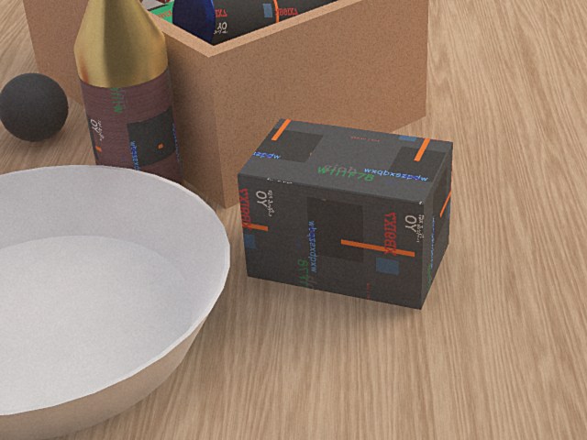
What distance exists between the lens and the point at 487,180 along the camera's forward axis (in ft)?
2.406

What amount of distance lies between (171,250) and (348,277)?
124 mm

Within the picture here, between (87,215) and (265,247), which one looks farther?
(87,215)

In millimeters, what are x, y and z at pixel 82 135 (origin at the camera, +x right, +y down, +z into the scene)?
(-174, -70, 822)

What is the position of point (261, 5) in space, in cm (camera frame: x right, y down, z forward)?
(-2.4, -16.0, 74.8)

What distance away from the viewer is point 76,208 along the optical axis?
2.279 ft

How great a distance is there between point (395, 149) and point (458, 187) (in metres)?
0.122

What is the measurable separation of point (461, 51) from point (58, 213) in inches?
16.22

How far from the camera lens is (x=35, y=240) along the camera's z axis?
27.31 inches

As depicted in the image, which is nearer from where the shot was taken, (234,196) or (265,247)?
(265,247)

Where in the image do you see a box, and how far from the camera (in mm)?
(347, 211), 594 mm

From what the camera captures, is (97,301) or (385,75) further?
(385,75)

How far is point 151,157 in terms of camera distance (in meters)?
0.688

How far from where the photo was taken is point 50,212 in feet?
2.279

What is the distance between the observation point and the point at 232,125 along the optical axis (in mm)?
690

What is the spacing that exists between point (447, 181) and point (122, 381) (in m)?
0.241

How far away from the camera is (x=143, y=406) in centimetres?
56.1

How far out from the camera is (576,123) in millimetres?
794
